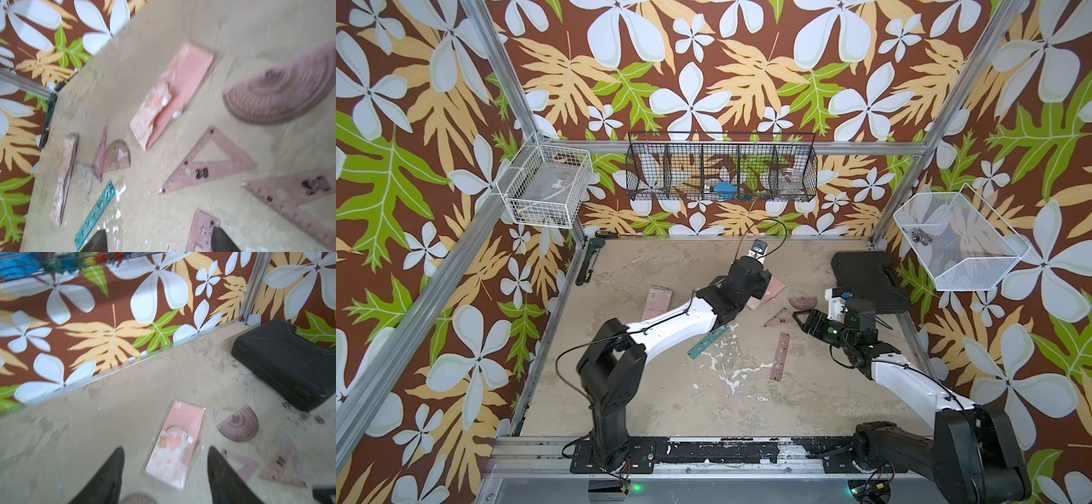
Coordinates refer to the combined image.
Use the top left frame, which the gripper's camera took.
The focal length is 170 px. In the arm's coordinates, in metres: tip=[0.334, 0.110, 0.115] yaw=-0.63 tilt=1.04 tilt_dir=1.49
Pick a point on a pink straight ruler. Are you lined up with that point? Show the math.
Pink straight ruler: pixel (199, 243)
Where the gripper would land if lowered straight down: (228, 228)
Gap right in the image ≈ -0.034 m
Gap up in the image ≈ -0.016 m
Image right, in the arm's axes = (cos(yaw), sin(yaw)) = (cos(-0.63), sin(-0.63)) = (0.808, -0.589)
Image up, in the arm's axes = (-sin(yaw), cos(yaw)) = (0.589, 0.808)
Move = gap right × image right + gap up × image up = -0.034 × (0.808, -0.589) + (-0.016) × (0.589, 0.808) = (-0.037, 0.007) m
Goal = tip + move = (0.334, 0.110) + (-0.037, 0.007) = (0.297, 0.117) m
Distance to move = √((-0.037)² + 0.007²) = 0.038 m
Lined up (within 0.02 m)? 0.038 ≥ 0.02, so no
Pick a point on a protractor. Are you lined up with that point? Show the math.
Protractor: pixel (282, 89)
Where the gripper would land if lowered straight down: (228, 228)
Gap right in the image ≈ 0.070 m
Gap up in the image ≈ 0.119 m
Image right, in the arm's axes = (cos(yaw), sin(yaw)) = (cos(-0.63), sin(-0.63)) = (0.808, -0.589)
Image up, in the arm's axes = (-sin(yaw), cos(yaw)) = (0.589, 0.808)
Move = gap right × image right + gap up × image up = 0.070 × (0.808, -0.589) + 0.119 × (0.589, 0.808) = (0.127, 0.055) m
Goal = tip + move = (0.334, 0.110) + (0.127, 0.055) = (0.461, 0.165) m
Distance to move = √(0.127² + 0.055²) = 0.138 m
Lined up (within 0.02 m)? 0.138 ≥ 0.02, so no
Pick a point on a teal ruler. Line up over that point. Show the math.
Teal ruler: pixel (98, 211)
Where the gripper would land if lowered straight down: (228, 228)
Gap right in the image ≈ -0.245 m
Gap up in the image ≈ 0.014 m
Image right, in the arm's axes = (cos(yaw), sin(yaw)) = (cos(-0.63), sin(-0.63)) = (0.808, -0.589)
Image up, in the arm's axes = (-sin(yaw), cos(yaw)) = (0.589, 0.808)
Move = gap right × image right + gap up × image up = -0.245 × (0.808, -0.589) + 0.014 × (0.589, 0.808) = (-0.190, 0.156) m
Goal = tip + move = (0.334, 0.110) + (-0.190, 0.156) = (0.144, 0.266) m
Distance to move = √((-0.190)² + 0.156²) = 0.246 m
Lined up already (within 0.02 m)? 0.246 ≥ 0.02, so no
